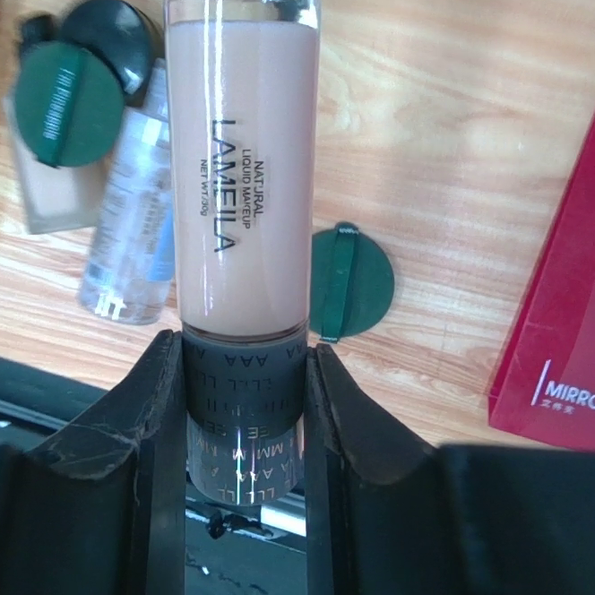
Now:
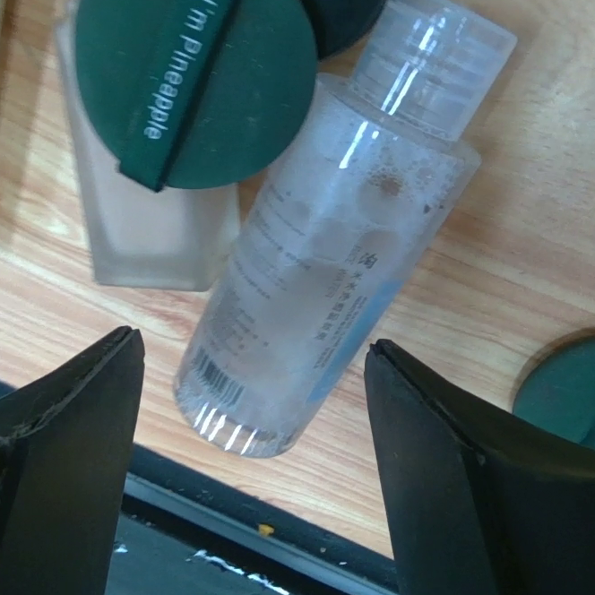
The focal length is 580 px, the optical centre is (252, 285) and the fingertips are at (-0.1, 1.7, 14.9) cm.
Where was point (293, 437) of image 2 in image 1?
[146, 307]
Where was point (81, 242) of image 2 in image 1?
[23, 234]
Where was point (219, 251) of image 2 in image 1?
[93, 209]
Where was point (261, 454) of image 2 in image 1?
[128, 319]
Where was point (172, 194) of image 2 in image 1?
[65, 172]
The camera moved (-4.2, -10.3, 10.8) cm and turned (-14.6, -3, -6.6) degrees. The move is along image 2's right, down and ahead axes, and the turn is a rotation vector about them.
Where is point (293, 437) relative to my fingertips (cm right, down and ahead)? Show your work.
In image 1: (146, 307)
Lens distortion: small
Corrected for the turn = (146, 307) rotated by (14.6, 3, 6.6) degrees = (182, 147)
Disparity in y = 147 - 437 = -290 px
Pixels from centre = 147 - 285 = -138 px
Depth = (focal length * move down - pixels from centre * move ahead) / disparity = (580 * (-10.3) - (-138) * 10.8) / (-290) = (-5974 - (-1490.4)) / (-290) = -4483.6 / (-290) = 15.5 cm
Right of the camera = (x - centre x) * depth / focal length = (293 - 252) * 15.5 / 580 = 1.1 cm
Down from the camera = (y - centre y) * depth / focal length = (437 - 285) * 15.5 / 580 = 4.1 cm
Offset = (right, down, depth) - fingertips = (1.1, 4.1, 15.5) - (-0.1, 1.7, 14.9) = (1.2, 2.4, 0.6) cm
Would closing now pinch that exact spot? no
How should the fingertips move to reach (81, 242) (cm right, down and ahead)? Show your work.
In image 1: (23, 234)
Lens distortion: small
Corrected for the turn = (23, 234) rotated by (14.6, 3, 6.6) degrees = (61, 55)
Disparity in y = 55 - 242 = -187 px
Pixels from centre = 55 - 285 = -230 px
Depth = (focal length * move down - pixels from centre * move ahead) / disparity = (580 * (-10.3) - (-230) * 10.8) / (-187) = (-5974 - (-2484)) / (-187) = -3490 / (-187) = 18.7 cm
Right of the camera = (x - centre x) * depth / focal length = (81 - 252) * 18.7 / 580 = -5.5 cm
Down from the camera = (y - centre y) * depth / focal length = (242 - 285) * 18.7 / 580 = -1.4 cm
Offset = (right, down, depth) - fingertips = (-5.5, -1.4, 18.7) - (-0.1, 1.7, 14.9) = (-5.4, -3.1, 3.8) cm
Would closing now pinch that exact spot? no
